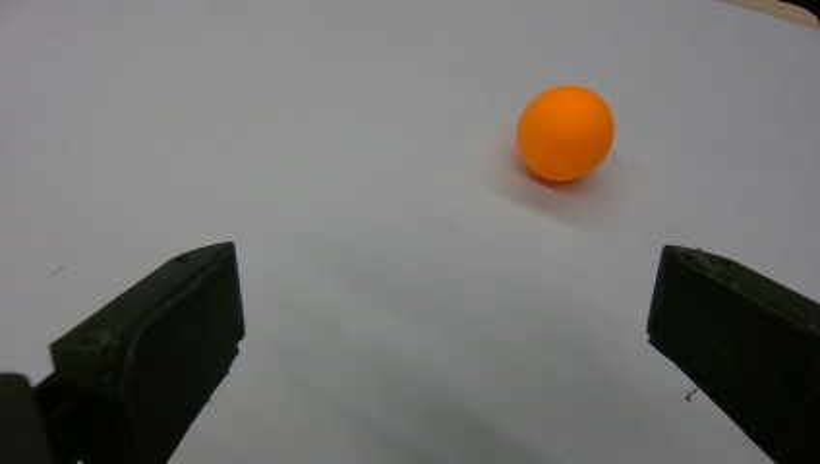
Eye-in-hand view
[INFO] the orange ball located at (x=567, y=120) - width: 4 centimetres
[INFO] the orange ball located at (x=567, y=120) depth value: 16 centimetres
